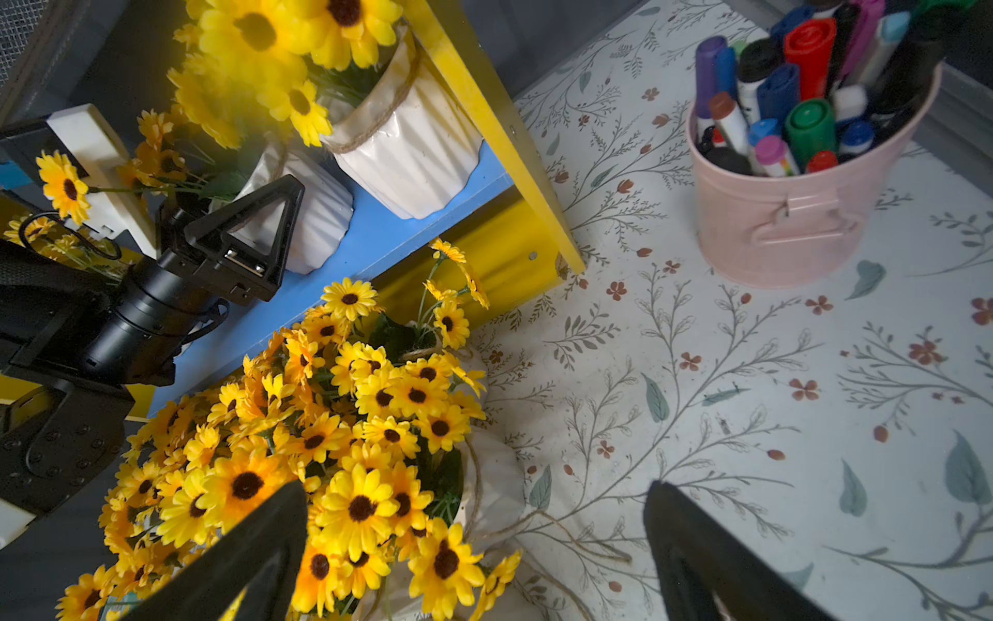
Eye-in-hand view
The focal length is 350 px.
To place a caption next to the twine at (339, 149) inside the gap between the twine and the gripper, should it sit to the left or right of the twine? Right
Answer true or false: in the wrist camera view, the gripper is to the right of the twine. True
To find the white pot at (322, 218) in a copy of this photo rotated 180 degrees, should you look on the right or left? Right
